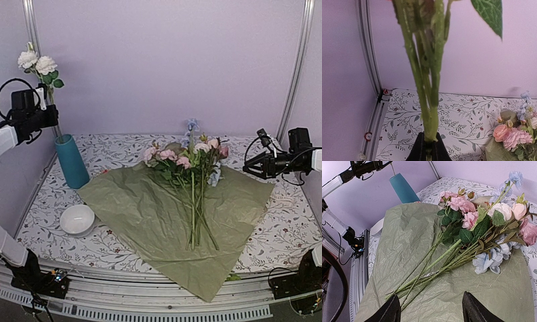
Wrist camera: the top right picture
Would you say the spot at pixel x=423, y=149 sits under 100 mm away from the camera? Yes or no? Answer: yes
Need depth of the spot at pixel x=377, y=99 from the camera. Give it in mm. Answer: 480
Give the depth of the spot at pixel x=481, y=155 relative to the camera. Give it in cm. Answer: 32
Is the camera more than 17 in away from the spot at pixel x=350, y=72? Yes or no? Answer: no
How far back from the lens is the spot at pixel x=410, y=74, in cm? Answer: 45
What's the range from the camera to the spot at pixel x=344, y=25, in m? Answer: 0.21
